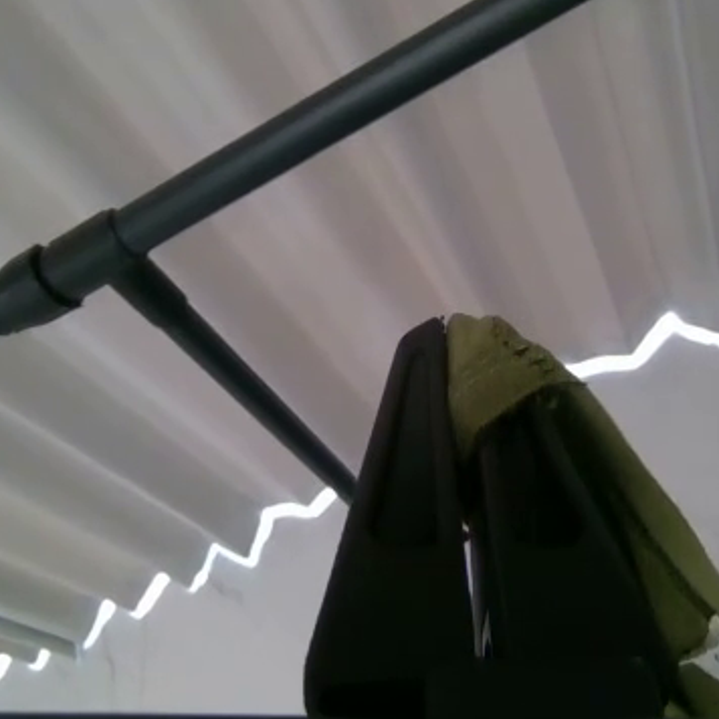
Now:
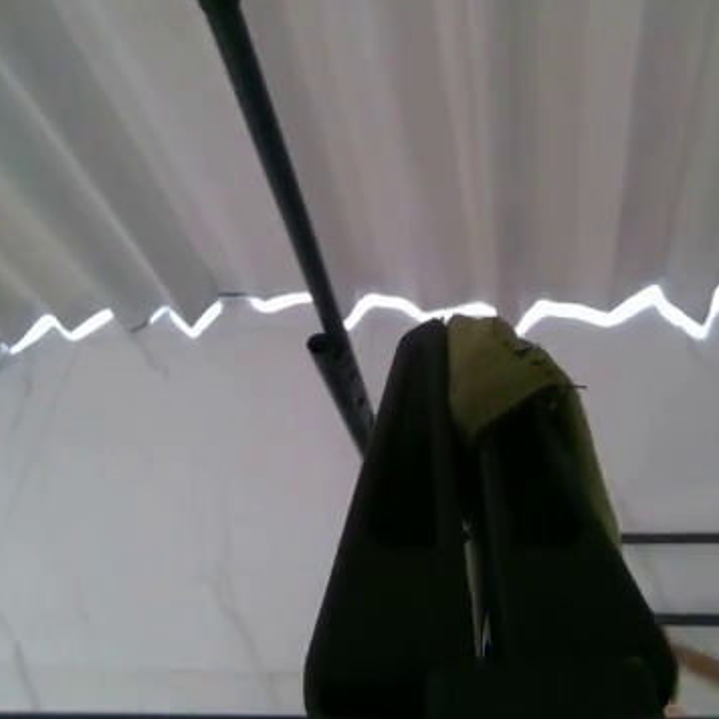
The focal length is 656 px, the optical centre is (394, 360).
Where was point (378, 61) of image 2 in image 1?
[326, 236]
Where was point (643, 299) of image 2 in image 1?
[661, 330]
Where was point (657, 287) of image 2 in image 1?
[670, 313]
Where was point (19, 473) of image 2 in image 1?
out of view
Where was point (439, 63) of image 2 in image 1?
[382, 215]
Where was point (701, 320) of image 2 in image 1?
out of view
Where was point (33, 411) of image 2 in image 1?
[124, 688]
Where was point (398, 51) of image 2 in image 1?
[340, 220]
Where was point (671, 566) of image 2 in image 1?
out of view
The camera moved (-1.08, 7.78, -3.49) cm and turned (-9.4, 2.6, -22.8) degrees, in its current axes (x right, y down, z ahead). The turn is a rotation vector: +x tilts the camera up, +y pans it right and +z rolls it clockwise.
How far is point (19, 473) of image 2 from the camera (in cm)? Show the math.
Match in image 1: out of view, so can't triangulate
Estimated depth ≈ 151.1 cm
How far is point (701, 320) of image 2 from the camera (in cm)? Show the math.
Match in image 1: out of view, so can't triangulate
Estimated depth ≈ 144.1 cm
